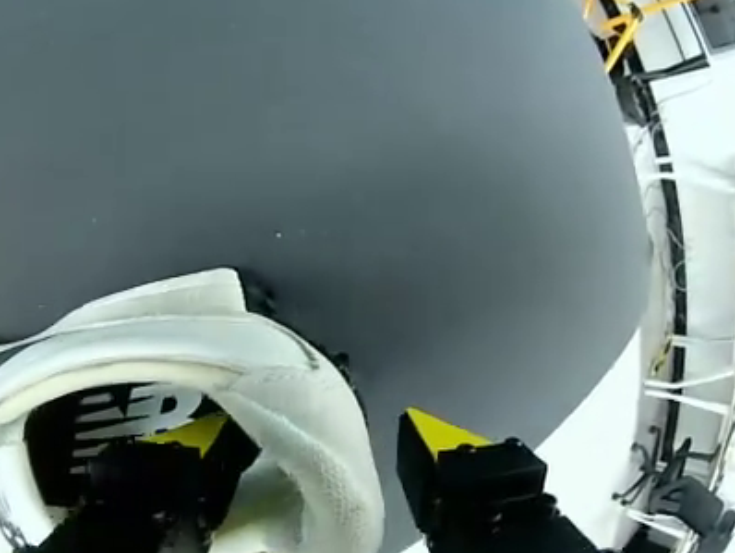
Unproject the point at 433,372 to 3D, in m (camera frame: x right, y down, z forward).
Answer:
(0.038, 0.054, 0.217)

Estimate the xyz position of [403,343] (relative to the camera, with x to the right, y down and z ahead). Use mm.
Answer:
(19, 35, 206)

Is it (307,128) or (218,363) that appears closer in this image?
(218,363)

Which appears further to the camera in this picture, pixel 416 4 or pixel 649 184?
pixel 649 184

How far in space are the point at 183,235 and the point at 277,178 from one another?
0.049 meters

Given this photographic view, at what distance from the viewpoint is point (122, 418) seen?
10.9cm

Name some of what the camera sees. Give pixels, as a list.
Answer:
- shoe (152,322)

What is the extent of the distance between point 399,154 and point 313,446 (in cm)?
15.9

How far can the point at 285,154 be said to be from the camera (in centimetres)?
17.0

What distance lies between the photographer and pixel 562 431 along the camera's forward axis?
1594 mm

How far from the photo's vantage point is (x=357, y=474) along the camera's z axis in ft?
0.281

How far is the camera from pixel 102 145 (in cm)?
13.1

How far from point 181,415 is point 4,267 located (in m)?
0.104

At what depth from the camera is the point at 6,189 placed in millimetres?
109

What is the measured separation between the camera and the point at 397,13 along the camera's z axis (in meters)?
0.197

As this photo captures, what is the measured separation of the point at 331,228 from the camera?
183 mm

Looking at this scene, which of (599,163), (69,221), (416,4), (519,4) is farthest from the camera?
(599,163)

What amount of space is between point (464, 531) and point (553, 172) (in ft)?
0.880
